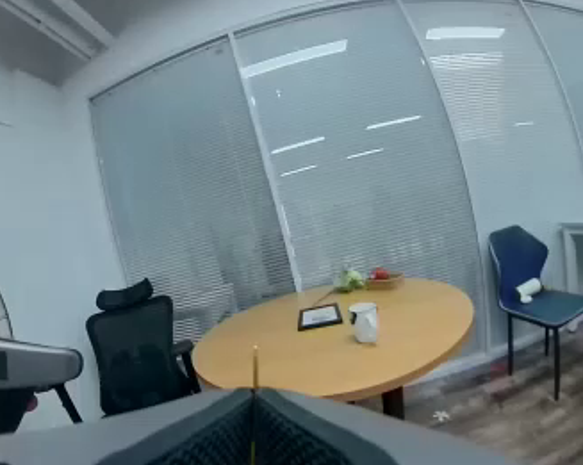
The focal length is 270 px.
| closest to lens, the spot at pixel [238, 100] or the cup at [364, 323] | cup at [364, 323] |
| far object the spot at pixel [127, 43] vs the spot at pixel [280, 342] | spot at pixel [127, 43] |
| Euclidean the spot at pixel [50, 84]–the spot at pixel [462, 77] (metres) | 2.82 |
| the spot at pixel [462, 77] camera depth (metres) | 1.43 |
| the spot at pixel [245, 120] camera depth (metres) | 1.50 |
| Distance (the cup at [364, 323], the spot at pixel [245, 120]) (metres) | 1.30 |
